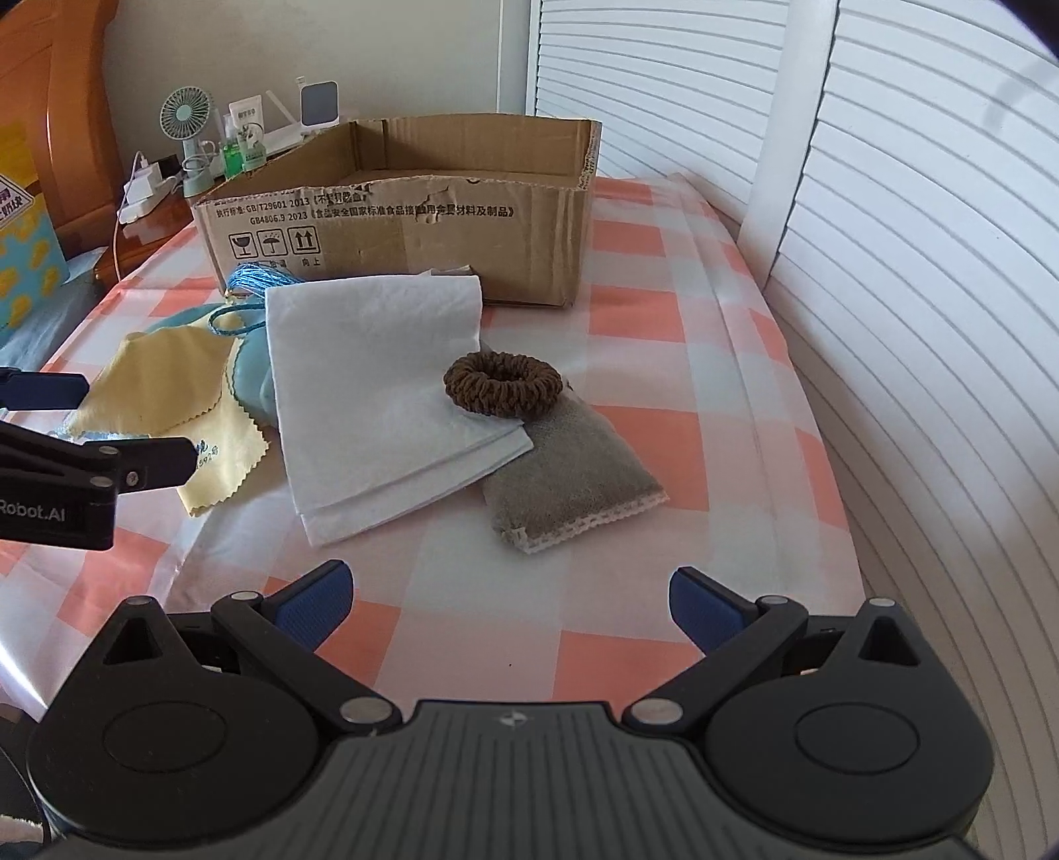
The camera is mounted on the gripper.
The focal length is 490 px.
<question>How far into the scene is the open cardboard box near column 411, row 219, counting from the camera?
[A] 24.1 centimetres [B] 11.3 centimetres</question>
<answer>A</answer>
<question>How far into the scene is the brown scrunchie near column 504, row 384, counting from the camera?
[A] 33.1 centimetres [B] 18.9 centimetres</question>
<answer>B</answer>
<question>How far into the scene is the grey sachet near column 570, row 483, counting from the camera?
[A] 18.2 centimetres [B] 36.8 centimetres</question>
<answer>A</answer>
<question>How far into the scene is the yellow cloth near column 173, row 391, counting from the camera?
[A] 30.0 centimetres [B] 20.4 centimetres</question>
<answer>B</answer>
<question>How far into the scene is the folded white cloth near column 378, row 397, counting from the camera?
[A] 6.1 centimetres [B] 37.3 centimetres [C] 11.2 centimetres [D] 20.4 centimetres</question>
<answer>D</answer>
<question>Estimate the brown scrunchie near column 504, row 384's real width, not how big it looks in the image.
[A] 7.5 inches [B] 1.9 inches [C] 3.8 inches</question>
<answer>B</answer>
